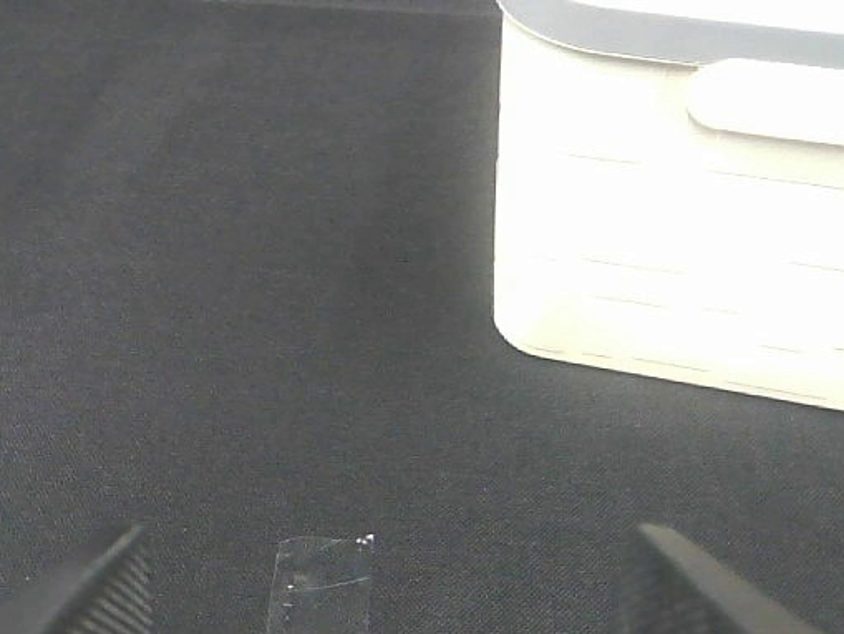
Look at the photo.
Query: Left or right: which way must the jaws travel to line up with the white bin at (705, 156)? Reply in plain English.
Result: Relative to my fingers, the white bin at (705, 156) is on my right.
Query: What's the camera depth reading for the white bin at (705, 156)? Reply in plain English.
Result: Looking through the camera, the white bin at (705, 156) is about 12.5 inches away.
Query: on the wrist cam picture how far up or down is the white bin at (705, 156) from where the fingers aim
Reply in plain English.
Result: Seen from the wrist camera, the white bin at (705, 156) sits off the gripper axis vertically, at 1.4 inches up.
